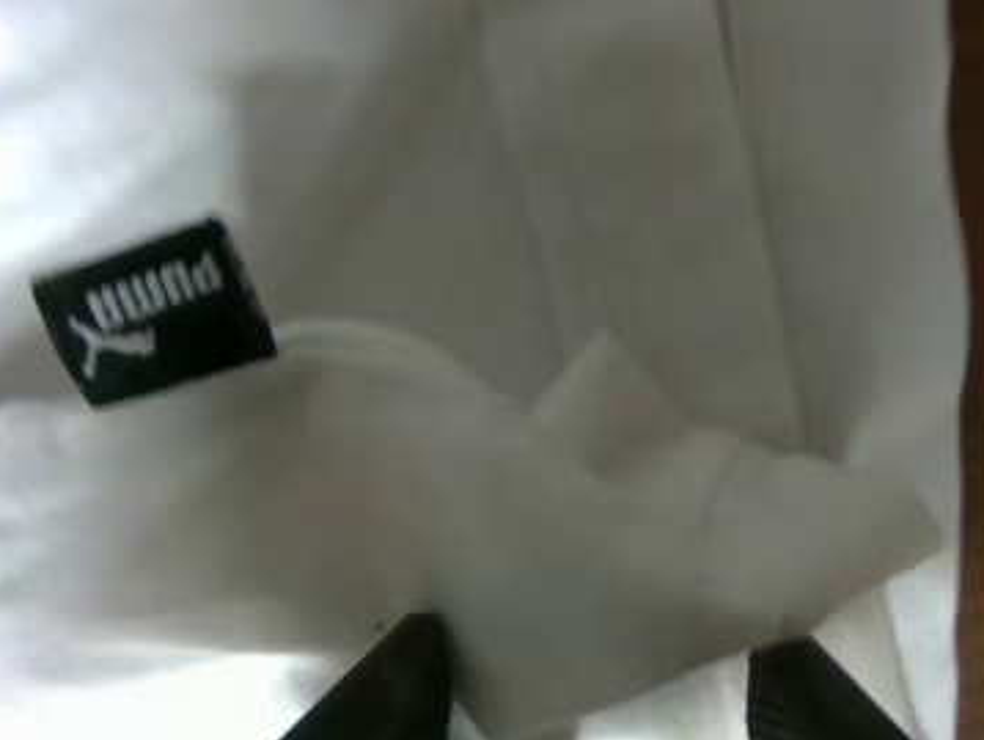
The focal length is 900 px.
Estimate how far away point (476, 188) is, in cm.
10.1
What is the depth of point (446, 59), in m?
0.10
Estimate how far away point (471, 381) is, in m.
0.11
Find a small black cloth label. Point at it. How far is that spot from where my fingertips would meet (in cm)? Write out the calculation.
Where the fingertips would meet: at (597, 684), depth ≈ 9.5 cm
Small black cloth label: at (152, 314), depth ≈ 10.1 cm
Ahead = object depth − fingertip depth = 10.1 − 9.5 = 0.6 cm
Right of the fingertips ≈ -5.1 cm
Down from the fingertips ≈ -4.0 cm
Distance = √(ahead² + right² + down²) = √(0.6² + (-5.1)² + (-4.0)²) = 6.5 cm
